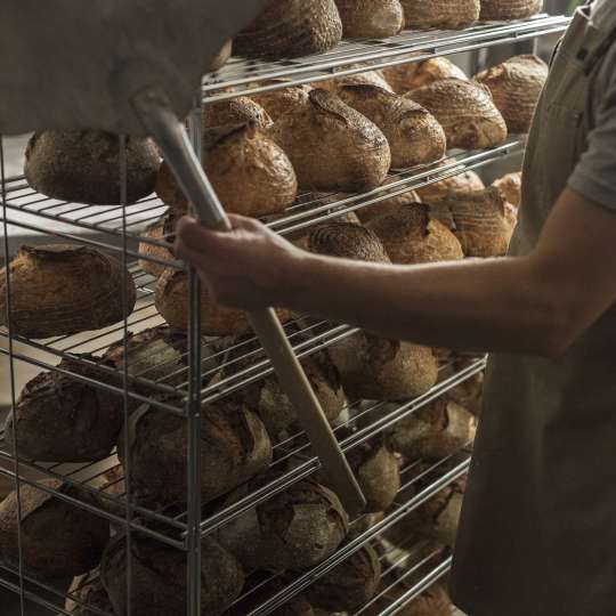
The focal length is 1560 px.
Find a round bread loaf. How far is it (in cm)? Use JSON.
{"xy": [217, 451], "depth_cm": 226.9}
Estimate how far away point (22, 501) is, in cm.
247.8
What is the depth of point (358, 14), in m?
2.405
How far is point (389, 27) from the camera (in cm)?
243.5
